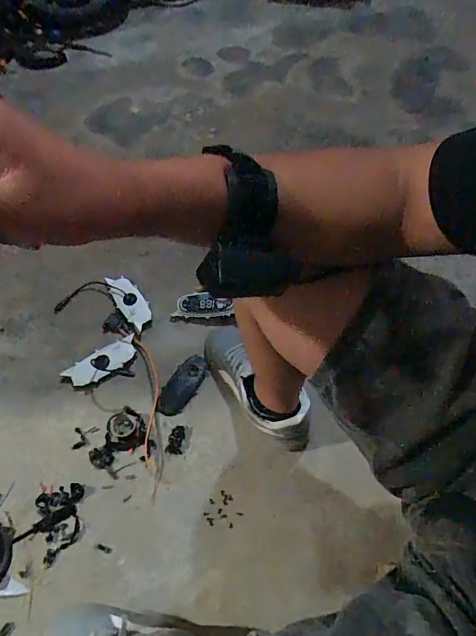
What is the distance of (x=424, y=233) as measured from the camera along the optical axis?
0.324 meters

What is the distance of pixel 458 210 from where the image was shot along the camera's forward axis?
310mm

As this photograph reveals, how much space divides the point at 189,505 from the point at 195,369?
0.799 ft

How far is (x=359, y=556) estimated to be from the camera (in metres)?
0.701

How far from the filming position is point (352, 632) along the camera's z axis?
0.327 metres

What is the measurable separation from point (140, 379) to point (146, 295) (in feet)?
0.605

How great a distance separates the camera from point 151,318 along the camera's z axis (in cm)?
89.0

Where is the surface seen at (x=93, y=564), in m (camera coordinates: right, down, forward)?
(-0.230, 0.393, 0.695)

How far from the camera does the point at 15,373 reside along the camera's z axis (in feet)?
2.818

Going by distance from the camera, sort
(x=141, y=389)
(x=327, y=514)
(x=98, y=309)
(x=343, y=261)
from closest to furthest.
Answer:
(x=343, y=261)
(x=327, y=514)
(x=141, y=389)
(x=98, y=309)

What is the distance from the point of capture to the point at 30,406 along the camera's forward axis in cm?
81.3

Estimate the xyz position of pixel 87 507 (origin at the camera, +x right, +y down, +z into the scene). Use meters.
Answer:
(-0.254, 0.320, 0.735)

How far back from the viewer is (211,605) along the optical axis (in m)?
0.673

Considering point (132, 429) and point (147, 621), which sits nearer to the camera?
point (147, 621)

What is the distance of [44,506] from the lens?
2.389 feet

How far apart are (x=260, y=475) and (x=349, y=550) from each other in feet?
0.601

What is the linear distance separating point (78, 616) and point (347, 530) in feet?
1.406

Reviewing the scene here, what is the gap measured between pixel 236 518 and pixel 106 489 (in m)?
0.229

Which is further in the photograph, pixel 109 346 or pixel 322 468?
pixel 109 346

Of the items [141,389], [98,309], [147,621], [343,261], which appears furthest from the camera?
[98,309]

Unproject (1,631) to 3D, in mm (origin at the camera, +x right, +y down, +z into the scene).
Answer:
(-350, 464, 646)

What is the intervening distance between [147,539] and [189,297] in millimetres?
450

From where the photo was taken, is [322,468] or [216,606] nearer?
[216,606]
